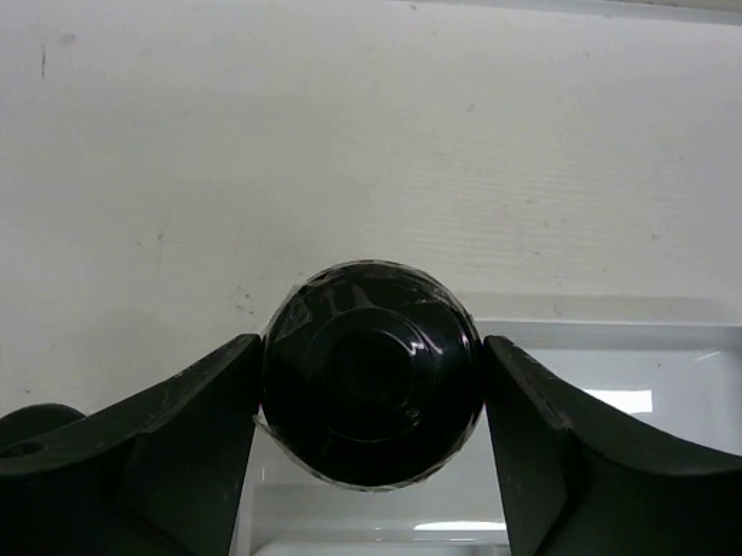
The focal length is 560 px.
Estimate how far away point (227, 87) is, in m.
0.330
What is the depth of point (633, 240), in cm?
32.1
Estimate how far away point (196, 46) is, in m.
0.338
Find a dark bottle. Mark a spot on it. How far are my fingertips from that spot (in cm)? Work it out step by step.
Where the fingertips would meet: pixel (372, 349), depth ≈ 14.9 cm
Dark bottle: pixel (373, 396), depth ≈ 12.6 cm
Ahead = object depth - fingertip depth = 12.6 - 14.9 = -2.3 cm
Right of the fingertips ≈ 0.1 cm
Down from the fingertips ≈ 0.8 cm
Straight-line distance = sqrt(ahead^2 + right^2 + down^2) = sqrt((-2.3)^2 + 0.1^2 + 0.8^2) = 2.4 cm
